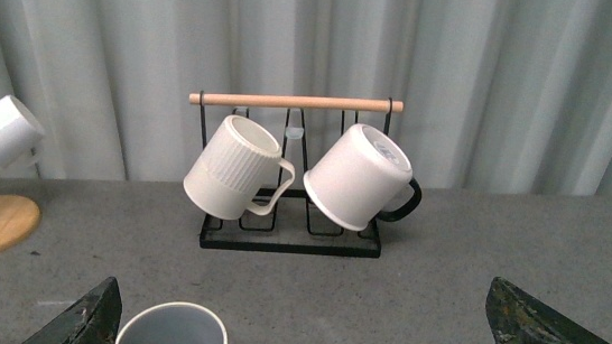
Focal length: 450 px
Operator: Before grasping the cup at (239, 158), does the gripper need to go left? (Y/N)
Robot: Y.
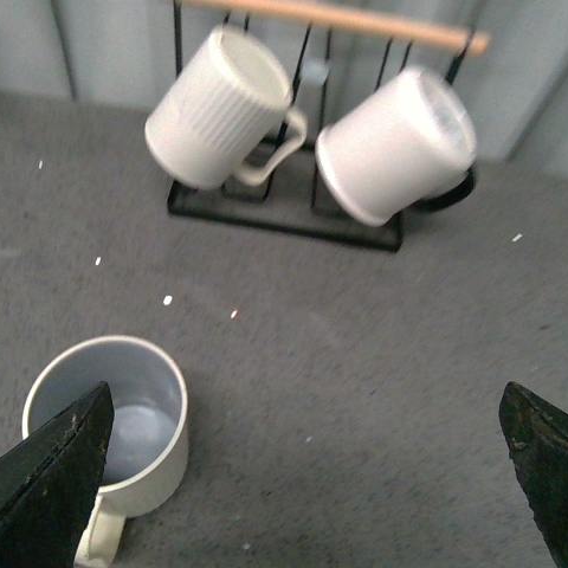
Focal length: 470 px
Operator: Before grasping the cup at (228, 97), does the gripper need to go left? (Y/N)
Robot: Y.
